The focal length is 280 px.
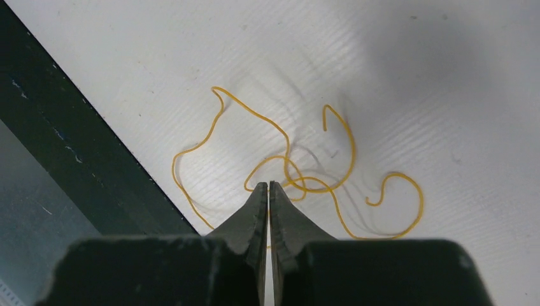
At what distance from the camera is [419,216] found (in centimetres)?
21.1

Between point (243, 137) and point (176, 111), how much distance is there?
0.07 m

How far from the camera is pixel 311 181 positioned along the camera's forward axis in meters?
0.23

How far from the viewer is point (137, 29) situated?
0.24m

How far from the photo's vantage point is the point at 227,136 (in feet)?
0.80

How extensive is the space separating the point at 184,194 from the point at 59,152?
0.572ft

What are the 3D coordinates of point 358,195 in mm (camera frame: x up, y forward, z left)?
(-32, 222, -71)

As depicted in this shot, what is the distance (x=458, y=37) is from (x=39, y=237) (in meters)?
0.55

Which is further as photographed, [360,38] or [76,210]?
[76,210]

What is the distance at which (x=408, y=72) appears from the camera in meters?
0.18

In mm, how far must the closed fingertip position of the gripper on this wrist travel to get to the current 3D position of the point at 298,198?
97

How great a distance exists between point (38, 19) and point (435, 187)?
0.39 metres

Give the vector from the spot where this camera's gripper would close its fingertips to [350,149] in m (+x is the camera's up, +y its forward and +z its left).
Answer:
(0.022, 0.062, -0.063)

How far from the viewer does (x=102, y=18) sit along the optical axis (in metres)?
0.24

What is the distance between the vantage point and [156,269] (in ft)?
0.10

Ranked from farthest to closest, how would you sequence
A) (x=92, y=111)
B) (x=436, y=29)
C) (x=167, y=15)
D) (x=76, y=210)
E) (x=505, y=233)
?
(x=76, y=210) → (x=92, y=111) → (x=167, y=15) → (x=505, y=233) → (x=436, y=29)

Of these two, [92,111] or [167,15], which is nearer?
[167,15]

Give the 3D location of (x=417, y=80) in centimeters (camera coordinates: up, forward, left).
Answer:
(5.0, 18.1, -9.7)

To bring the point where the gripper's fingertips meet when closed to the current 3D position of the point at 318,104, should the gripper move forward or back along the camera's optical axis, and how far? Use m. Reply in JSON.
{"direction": "forward", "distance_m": 0.059}

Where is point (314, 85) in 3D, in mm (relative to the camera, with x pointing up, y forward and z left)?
(52, 204, -32)

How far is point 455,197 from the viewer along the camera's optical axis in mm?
198

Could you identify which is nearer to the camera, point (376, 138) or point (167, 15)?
point (376, 138)

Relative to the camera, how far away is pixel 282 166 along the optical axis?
23.5 centimetres

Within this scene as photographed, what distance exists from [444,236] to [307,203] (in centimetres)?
10.8

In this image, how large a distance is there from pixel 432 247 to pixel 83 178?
38.0 cm

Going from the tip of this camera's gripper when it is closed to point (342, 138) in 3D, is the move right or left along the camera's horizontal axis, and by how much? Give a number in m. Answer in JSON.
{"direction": "right", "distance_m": 0.056}

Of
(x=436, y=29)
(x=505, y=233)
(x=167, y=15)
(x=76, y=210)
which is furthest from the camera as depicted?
(x=76, y=210)
